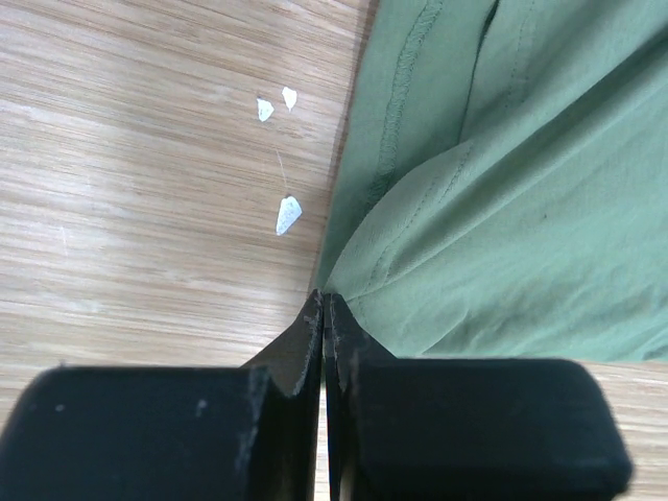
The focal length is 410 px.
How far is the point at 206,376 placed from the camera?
34 millimetres

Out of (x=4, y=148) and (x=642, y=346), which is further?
(x=642, y=346)

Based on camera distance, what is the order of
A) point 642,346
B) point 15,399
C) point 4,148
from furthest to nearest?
point 642,346, point 15,399, point 4,148

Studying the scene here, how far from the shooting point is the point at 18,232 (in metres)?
0.148

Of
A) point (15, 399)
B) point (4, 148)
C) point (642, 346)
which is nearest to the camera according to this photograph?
point (4, 148)

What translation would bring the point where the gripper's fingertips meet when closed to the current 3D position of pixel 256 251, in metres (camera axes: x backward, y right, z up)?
(-0.021, -0.029, 0.019)

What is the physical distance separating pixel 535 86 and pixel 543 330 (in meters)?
0.108

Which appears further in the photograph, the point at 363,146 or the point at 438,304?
the point at 438,304

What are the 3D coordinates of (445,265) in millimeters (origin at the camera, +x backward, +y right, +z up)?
(-171, 46, -5)

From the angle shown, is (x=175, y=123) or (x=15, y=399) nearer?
(x=175, y=123)

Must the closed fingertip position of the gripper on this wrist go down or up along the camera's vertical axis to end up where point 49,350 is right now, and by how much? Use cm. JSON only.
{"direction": "down", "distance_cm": 2.2}

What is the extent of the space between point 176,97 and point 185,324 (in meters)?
0.091

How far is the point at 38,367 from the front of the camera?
0.167 metres

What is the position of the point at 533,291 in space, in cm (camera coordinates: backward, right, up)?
(-18.7, 9.1, -1.8)

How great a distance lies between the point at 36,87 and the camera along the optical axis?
0.135 m

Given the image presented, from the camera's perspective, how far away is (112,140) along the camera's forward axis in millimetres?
145

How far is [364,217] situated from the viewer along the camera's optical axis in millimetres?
159

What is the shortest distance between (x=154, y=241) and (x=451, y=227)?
11.7 centimetres

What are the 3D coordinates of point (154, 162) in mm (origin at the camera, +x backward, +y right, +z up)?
(-150, -66, 33)

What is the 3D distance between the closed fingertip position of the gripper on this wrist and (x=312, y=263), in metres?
0.032

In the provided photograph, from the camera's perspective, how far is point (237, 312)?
0.583 ft

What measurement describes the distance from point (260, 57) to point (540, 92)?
4.12 inches

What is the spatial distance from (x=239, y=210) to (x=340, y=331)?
0.260 feet

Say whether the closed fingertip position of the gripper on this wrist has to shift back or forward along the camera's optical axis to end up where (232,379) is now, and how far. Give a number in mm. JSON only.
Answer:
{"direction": "back", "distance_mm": 116}

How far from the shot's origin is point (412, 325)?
17.8cm

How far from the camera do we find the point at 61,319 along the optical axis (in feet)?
0.534
